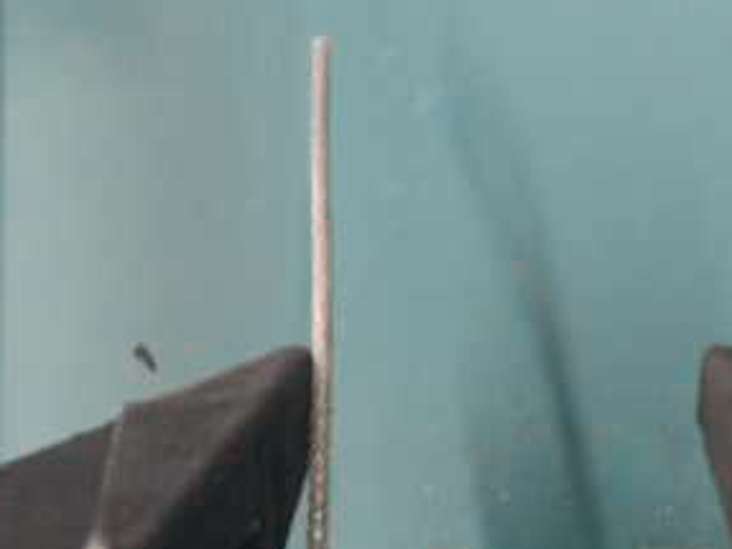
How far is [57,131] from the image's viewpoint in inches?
8.62

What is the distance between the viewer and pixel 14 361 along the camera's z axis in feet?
0.685

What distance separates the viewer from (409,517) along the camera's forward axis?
19.4 cm

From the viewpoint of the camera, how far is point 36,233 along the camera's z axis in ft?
0.703

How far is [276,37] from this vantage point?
8.60 inches

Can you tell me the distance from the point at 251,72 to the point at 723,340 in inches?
2.76

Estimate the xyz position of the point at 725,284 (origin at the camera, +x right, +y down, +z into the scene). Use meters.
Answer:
(0.043, 0.001, 0.198)

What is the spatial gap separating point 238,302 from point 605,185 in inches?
1.88

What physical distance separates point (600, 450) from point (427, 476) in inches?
0.81

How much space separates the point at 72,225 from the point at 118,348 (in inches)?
0.71

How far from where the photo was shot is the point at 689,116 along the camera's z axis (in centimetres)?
20.6

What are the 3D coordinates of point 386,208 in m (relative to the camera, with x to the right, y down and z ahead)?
(0.003, -0.008, 0.208)

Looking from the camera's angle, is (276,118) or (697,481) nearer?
(697,481)

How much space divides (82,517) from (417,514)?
99 mm

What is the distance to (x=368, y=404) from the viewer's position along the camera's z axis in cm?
20.0

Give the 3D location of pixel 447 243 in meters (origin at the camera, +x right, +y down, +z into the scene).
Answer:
(0.010, -0.004, 0.205)

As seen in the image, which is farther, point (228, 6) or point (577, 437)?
point (228, 6)

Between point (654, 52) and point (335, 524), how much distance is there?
72 millimetres

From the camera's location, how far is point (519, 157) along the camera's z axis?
0.681 feet

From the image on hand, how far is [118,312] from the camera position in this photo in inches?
8.22

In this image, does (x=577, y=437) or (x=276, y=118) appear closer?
(x=577, y=437)
